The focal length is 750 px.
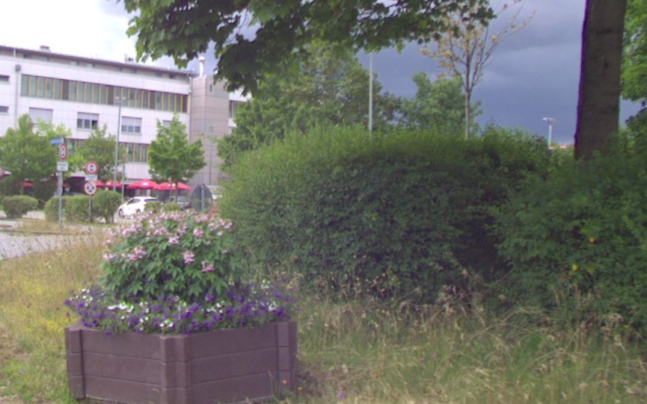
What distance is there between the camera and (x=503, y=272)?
24.7ft

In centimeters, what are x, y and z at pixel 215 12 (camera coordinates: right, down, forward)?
(-79, -135, 536)

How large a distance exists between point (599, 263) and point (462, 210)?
4.85ft

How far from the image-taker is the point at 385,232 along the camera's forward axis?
6.25 meters

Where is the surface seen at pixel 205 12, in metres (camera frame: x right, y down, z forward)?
(-0.86, -1.34, 5.32)

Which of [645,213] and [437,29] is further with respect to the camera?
[437,29]

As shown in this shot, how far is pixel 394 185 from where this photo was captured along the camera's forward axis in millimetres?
6517

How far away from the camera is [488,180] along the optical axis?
26.0ft

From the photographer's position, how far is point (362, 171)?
21.8 feet

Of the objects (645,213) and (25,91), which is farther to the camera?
(25,91)

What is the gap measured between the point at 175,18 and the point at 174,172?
4047 cm

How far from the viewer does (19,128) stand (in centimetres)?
5590

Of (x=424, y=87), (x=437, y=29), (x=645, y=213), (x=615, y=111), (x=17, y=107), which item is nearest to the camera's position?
(x=645, y=213)

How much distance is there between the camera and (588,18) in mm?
6721

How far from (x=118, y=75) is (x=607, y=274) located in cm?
7488

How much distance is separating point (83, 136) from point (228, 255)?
6666 centimetres

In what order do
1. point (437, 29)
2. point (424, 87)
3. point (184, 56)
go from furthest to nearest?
point (424, 87), point (437, 29), point (184, 56)

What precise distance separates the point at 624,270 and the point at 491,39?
8.53 meters

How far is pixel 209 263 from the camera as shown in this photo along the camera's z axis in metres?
9.39

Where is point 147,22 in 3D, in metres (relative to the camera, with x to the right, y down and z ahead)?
(-1.39, -1.40, 5.75)

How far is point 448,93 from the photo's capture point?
34.1 meters

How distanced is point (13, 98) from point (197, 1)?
65787 mm
